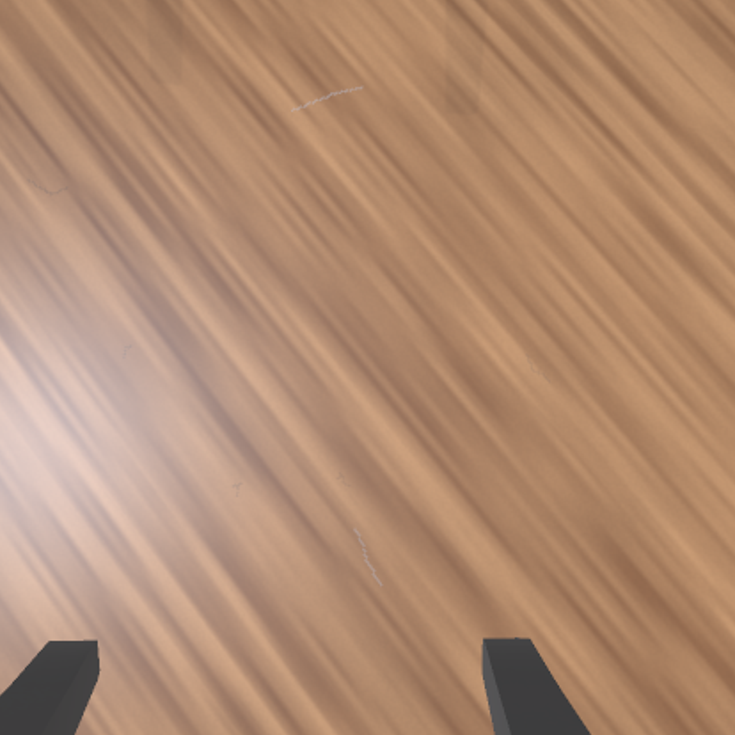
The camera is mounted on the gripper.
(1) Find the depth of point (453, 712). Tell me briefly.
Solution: Depth: 184 mm.
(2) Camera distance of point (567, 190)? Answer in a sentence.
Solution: It's roughly 197 mm from the lens.
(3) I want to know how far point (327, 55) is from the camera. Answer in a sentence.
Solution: It's about 205 mm away.
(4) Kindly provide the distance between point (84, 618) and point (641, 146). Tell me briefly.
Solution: Somewhere around 159 mm.
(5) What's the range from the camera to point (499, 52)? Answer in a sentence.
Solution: I'd estimate 202 mm.
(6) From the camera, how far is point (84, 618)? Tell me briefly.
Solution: Estimated at 190 mm.
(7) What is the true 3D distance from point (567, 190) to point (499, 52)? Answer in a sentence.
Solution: My estimate is 36 mm.
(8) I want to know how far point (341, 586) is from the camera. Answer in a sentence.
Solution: I'd say 188 mm.
